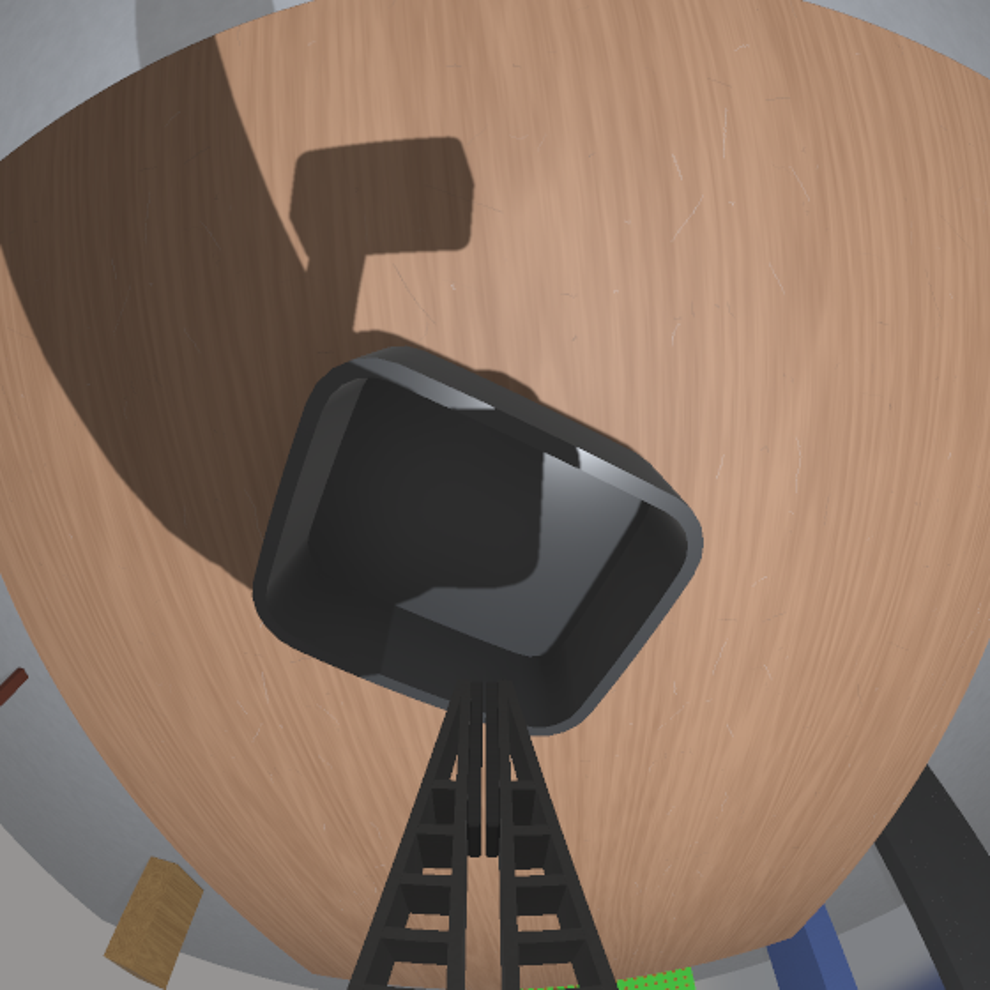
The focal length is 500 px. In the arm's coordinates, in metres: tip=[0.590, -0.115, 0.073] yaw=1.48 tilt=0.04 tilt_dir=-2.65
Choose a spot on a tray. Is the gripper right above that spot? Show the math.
Tray: pixel (467, 541)
Where the gripper would land: (492, 509)
Error right in the picture ~ -0.009 m
Error up in the picture ~ -0.014 m
Picture right, in the arm's axes = (cos(yaw), sin(yaw)) = (cos(1.48), sin(1.48)) = (0.091, 0.996)
Picture up, in the arm's axes = (-sin(yaw), cos(yaw)) = (-0.996, 0.091)
Move = error right * picture right + error up * picture up = -0.009 * (0.091, 0.996) + (-0.014) * (-0.996, 0.091) = (0.013, -0.010) m
New position = tip + move = (0.590, -0.115) + (0.013, -0.010) = (0.603, -0.125) m
Distance to move = sqrt(0.013**2 + (-0.010)**2) = 0.016 m
Lined up (within 0.02 m)? 0.016 < 0.02, so yes
